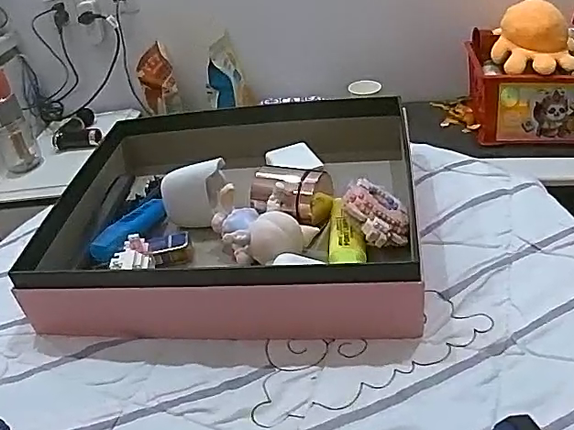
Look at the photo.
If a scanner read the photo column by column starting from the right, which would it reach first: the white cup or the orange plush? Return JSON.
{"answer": "the orange plush"}
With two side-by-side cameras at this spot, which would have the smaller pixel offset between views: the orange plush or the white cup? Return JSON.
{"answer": "the orange plush"}
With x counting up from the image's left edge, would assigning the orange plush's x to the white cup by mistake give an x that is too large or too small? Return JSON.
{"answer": "too large"}
